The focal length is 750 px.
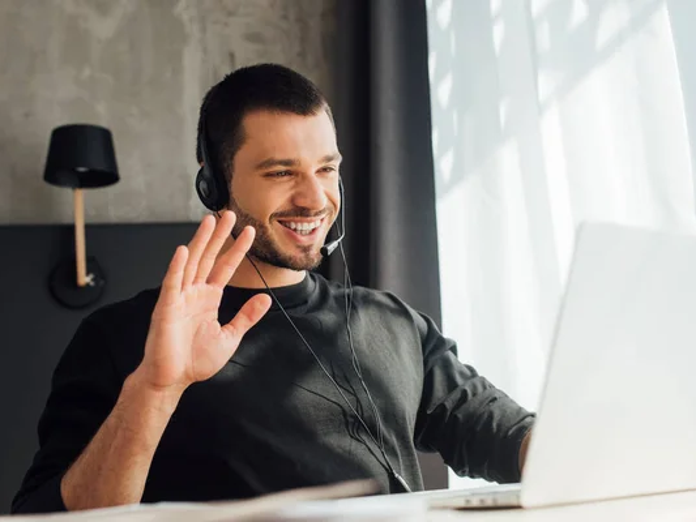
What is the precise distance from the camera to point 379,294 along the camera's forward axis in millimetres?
1396

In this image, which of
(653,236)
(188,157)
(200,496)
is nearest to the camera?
(653,236)

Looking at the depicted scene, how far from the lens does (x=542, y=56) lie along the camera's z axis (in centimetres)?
146

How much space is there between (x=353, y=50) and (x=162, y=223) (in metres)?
0.77

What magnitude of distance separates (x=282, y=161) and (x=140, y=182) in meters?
1.17

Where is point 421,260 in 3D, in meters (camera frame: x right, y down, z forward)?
(0.19, 0.00, 1.99)

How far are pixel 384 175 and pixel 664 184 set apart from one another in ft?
3.01

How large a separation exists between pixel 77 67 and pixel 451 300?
142cm

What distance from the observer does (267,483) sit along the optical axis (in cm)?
109

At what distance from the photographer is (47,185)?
2.33m

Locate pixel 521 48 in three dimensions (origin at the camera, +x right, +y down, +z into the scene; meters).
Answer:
(0.36, -0.44, 1.57)

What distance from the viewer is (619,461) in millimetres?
573

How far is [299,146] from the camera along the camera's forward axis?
1.32m

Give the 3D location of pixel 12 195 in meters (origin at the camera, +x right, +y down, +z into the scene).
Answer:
(-1.04, -0.20, 2.32)

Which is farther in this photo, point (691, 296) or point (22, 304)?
point (22, 304)

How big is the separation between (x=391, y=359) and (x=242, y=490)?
0.34 m

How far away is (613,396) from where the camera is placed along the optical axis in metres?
0.55

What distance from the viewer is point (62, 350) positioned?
84.2 inches

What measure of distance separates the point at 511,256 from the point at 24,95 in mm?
1635

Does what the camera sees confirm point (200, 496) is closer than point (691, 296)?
No

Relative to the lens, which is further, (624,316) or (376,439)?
(376,439)

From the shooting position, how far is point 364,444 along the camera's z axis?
3.82 ft

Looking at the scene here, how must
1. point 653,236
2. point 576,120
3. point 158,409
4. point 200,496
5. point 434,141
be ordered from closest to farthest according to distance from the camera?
point 653,236, point 158,409, point 200,496, point 576,120, point 434,141
